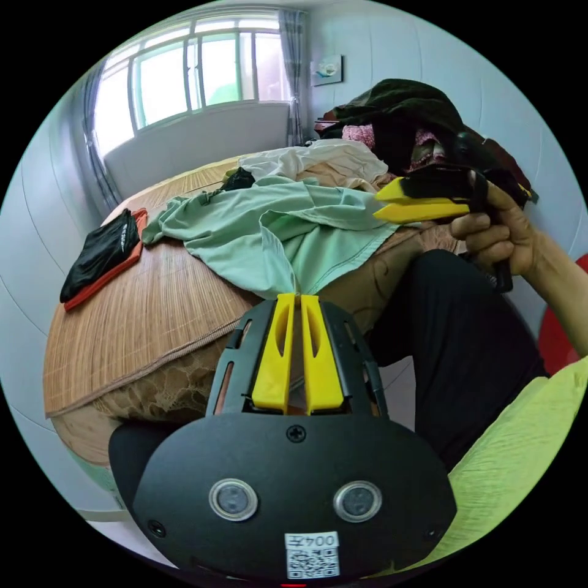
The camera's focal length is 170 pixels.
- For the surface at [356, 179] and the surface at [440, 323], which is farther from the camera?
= surface at [356, 179]
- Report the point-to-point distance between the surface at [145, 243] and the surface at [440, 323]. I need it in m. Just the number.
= 0.747
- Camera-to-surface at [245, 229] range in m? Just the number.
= 0.355
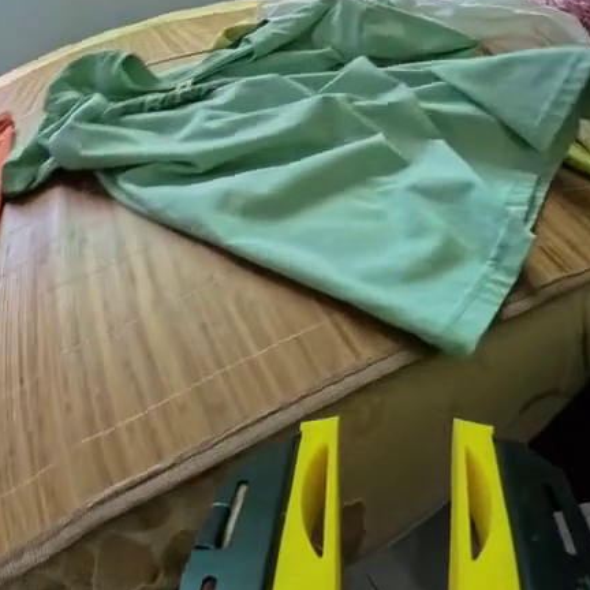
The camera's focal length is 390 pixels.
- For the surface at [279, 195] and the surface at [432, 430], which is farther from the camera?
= surface at [279, 195]
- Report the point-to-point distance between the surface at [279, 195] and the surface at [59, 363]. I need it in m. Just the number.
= 0.198
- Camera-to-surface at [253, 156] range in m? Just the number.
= 0.365
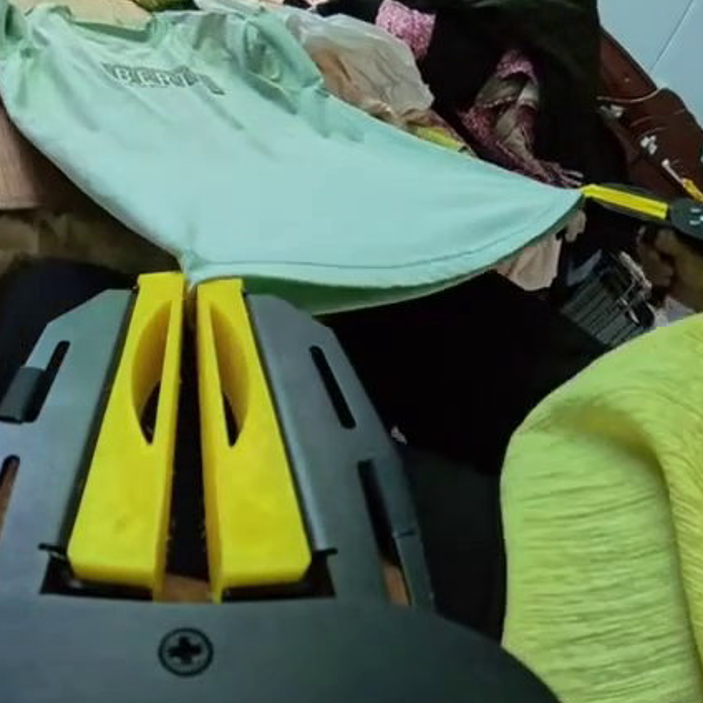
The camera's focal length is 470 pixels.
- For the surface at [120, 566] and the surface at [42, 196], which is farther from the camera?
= surface at [42, 196]
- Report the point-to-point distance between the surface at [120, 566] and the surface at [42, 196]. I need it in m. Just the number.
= 0.381
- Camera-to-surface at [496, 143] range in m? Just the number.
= 1.071
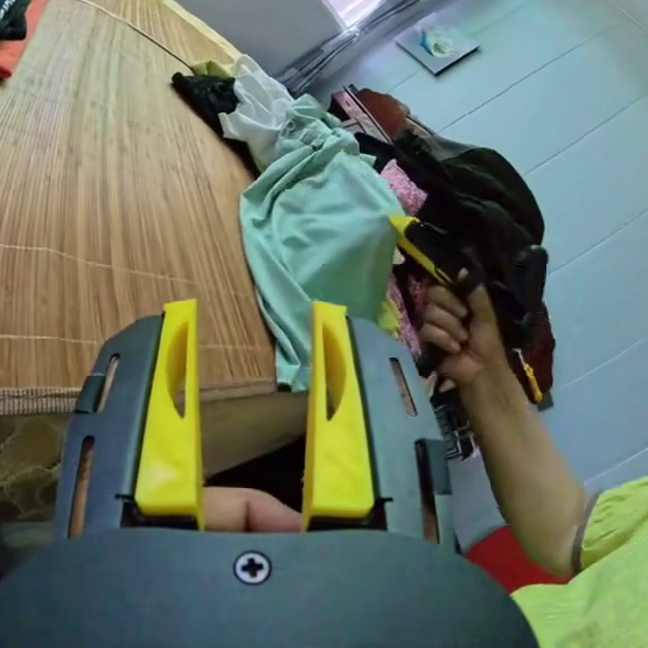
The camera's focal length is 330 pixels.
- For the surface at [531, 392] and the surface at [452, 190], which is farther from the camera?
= surface at [531, 392]
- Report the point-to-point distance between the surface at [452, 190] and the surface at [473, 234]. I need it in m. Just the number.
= 0.136
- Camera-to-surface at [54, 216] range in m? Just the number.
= 0.195
